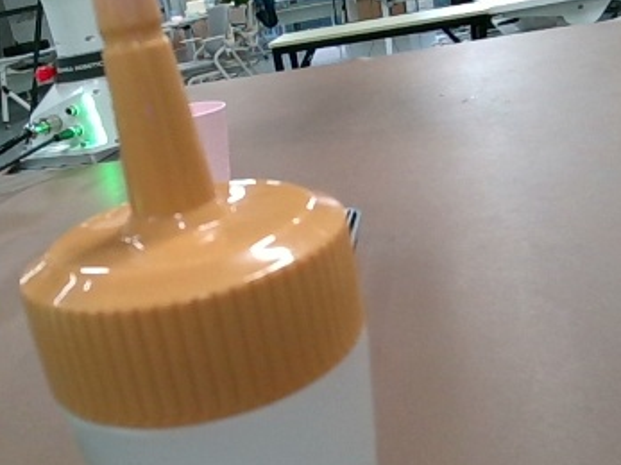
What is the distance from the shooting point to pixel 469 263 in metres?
0.468

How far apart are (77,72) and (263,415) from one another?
104.5 cm

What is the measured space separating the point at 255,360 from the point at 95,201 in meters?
0.723

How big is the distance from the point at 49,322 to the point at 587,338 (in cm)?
32.5

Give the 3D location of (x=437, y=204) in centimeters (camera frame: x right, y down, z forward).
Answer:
(10.5, -2.3, 58.6)

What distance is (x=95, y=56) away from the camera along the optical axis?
102.7 centimetres

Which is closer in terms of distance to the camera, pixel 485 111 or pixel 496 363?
pixel 496 363

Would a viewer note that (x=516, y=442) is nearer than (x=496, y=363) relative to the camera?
Yes

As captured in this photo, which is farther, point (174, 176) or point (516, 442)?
point (516, 442)

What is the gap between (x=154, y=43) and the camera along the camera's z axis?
0.327 feet

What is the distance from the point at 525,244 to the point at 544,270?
4.6cm

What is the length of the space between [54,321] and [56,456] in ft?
0.881

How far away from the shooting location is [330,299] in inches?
3.63

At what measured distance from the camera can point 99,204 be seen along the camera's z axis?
75.0 cm

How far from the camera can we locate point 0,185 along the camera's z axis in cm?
94.1

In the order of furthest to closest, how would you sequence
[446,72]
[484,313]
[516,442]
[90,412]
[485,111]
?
[446,72]
[485,111]
[484,313]
[516,442]
[90,412]

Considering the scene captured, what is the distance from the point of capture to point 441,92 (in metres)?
1.066

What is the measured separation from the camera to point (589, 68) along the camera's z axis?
104.9 cm

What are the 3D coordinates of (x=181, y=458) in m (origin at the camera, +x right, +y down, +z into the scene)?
(-0.017, 0.031, 0.091)

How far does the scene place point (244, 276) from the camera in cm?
8.6

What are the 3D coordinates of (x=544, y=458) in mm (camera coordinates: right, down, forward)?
(94, 91, 281)

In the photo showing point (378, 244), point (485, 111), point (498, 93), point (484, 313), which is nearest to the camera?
point (484, 313)

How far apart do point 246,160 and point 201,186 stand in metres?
0.744
